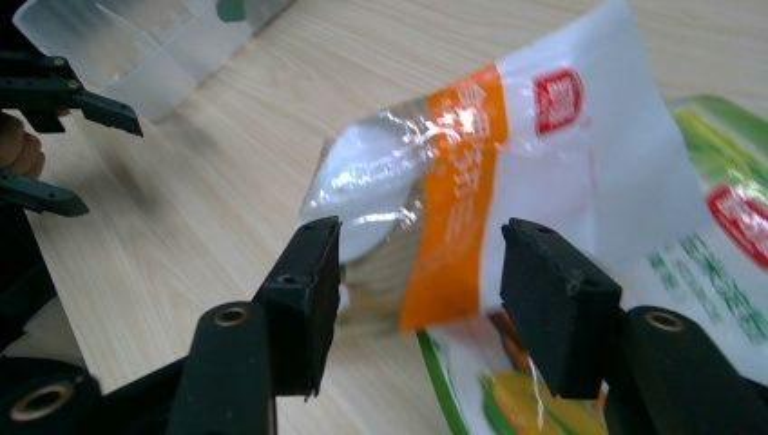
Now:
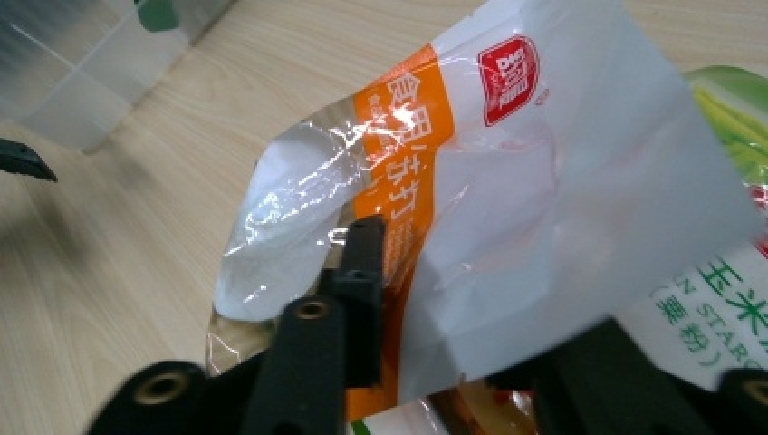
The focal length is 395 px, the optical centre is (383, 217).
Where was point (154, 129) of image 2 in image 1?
[219, 106]
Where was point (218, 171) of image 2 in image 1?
[281, 146]
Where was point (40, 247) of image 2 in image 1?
[112, 200]
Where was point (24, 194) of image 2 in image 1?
[94, 153]
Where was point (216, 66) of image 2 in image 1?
[277, 56]
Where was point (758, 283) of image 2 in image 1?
[718, 250]
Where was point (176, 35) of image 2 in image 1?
[243, 26]
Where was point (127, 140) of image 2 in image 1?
[193, 114]
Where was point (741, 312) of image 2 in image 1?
[703, 267]
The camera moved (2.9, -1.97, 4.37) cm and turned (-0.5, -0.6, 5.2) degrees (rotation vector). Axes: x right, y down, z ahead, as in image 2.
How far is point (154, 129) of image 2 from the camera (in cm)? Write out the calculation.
Same point in image 1: (219, 106)
Lens distortion: small
Without the rotation = (219, 106) rotated by (0.5, 0.6, -5.2) degrees = (214, 118)
Parallax in x = 214 - 154 = 60 px
Pixels from centre = 214 - 383 = -169 px
Depth = (focal length * move right - pixels from centre * move ahead) / parallax = (395 * 2.9 - (-169) * 4.37) / 60 = (1145.5 - (-738.53)) / 60 = 1884.03 / 60 = 31.4 cm
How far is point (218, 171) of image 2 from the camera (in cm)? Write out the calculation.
Same point in image 1: (281, 146)
Lens distortion: small
Without the rotation = (281, 146) rotated by (0.5, 0.6, -5.2) degrees = (279, 152)
Parallax in x = 279 - 218 = 61 px
Pixels from centre = 279 - 383 = -104 px
Depth = (focal length * move right - pixels from centre * move ahead) / parallax = (395 * 2.9 - (-104) * 4.37) / 61 = (1145.5 - (-454.48)) / 61 = 1599.98 / 61 = 26.2 cm
